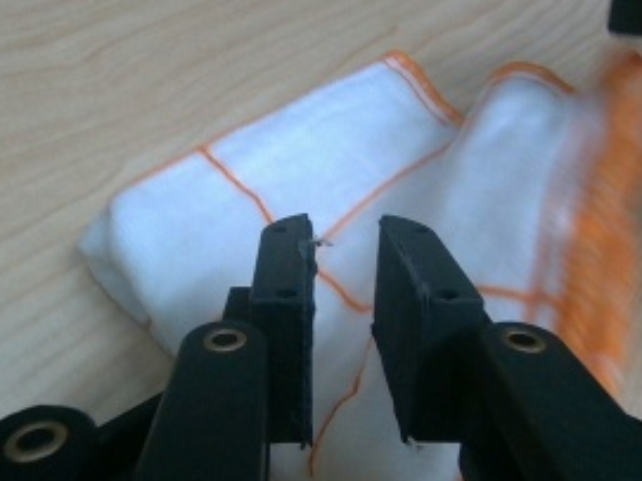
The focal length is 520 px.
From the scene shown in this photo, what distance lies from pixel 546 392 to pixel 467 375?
0.54 inches

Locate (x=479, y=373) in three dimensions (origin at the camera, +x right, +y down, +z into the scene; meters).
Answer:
(0.021, 0.018, 0.070)

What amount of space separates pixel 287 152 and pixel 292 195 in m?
0.02

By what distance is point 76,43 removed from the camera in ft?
0.62

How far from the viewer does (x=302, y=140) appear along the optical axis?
16.9 centimetres

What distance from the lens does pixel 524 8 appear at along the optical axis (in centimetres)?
29.8

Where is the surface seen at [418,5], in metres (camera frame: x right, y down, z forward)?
(0.050, -0.121, 0.269)

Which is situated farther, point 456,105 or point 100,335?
point 456,105

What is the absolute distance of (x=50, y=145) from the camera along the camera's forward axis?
0.16 metres

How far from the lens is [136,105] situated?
180mm

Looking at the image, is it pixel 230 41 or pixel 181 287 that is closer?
pixel 181 287

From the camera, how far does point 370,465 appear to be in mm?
92

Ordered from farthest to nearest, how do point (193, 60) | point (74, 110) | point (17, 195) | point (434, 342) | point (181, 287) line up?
point (193, 60), point (74, 110), point (17, 195), point (181, 287), point (434, 342)

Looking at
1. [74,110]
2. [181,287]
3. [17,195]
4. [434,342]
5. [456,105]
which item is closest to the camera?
[434,342]

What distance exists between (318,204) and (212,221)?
39 mm

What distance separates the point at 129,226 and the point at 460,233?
0.284 ft

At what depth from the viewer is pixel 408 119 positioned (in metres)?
0.19

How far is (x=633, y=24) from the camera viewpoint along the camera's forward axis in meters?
0.13

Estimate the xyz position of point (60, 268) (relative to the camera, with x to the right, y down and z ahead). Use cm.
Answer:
(-7.3, 0.8, 14.0)

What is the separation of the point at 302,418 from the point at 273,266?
24mm

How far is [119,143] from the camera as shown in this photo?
16.9cm

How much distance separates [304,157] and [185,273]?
6.4 centimetres

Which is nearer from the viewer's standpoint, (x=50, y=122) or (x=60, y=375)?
(x=60, y=375)
